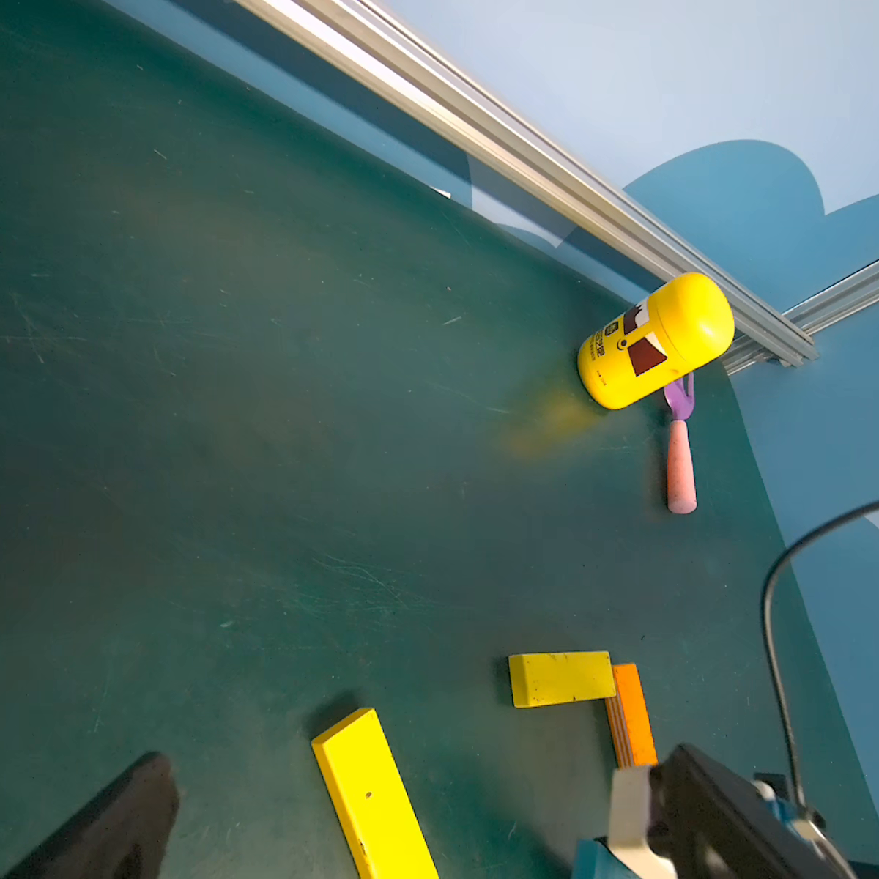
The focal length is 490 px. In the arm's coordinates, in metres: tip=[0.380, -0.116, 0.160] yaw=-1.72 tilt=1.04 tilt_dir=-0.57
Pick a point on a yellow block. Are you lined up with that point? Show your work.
Yellow block: at (357, 767)
Where the gripper would land if lowered vertically: (217, 727)
Offset right in the picture ≈ 0.060 m
Offset up in the picture ≈ -0.015 m
Picture right, in the arm's axes = (cos(yaw), sin(yaw)) = (cos(-1.72), sin(-1.72)) = (-0.149, -0.989)
Picture up, in the arm's axes = (-sin(yaw), cos(yaw)) = (0.989, -0.149)
Move = offset right * picture right + offset up * picture up = 0.060 * (-0.149, -0.989) + (-0.015) * (0.989, -0.149) = (-0.024, -0.057) m
Target = tip + move = (0.380, -0.116) + (-0.024, -0.057) = (0.356, -0.173) m
Length of the move = sqrt((-0.024)^2 + (-0.057)^2) = 0.062 m
Lined up (within 0.02 m)? 0.062 >= 0.02, so no
